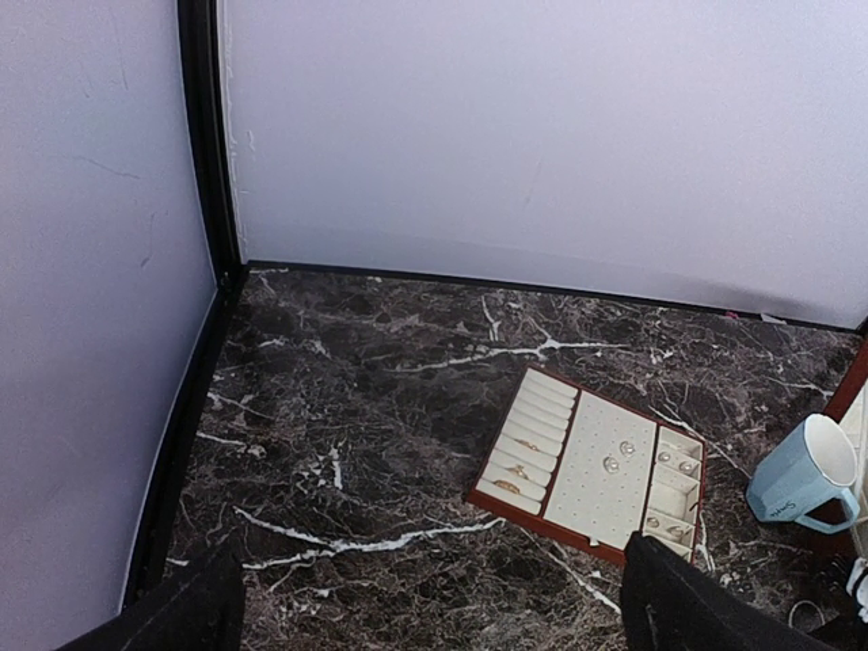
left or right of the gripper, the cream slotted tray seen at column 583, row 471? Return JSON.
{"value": "right"}

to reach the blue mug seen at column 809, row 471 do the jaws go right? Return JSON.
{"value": true}

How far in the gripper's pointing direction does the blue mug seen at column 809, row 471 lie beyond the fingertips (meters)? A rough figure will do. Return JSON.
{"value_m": 0.16}

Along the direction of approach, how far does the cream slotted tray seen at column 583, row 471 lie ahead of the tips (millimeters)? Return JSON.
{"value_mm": 232}

